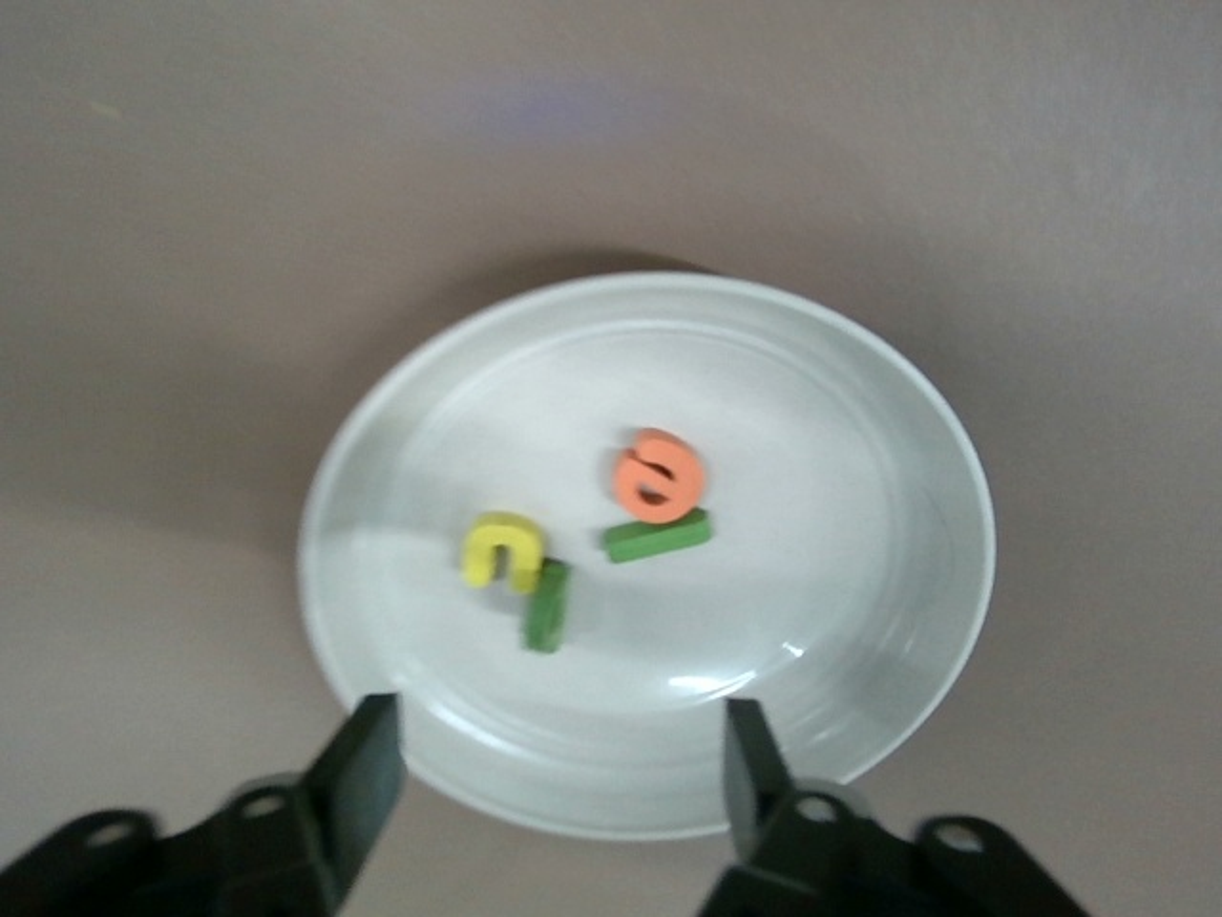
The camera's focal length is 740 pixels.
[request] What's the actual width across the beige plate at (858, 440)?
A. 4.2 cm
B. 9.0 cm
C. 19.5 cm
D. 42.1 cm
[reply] C
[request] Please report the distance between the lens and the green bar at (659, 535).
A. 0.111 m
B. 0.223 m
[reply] B
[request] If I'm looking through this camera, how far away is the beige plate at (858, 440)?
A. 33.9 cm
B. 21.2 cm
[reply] B
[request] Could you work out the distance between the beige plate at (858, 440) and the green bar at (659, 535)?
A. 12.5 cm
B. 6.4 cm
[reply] B
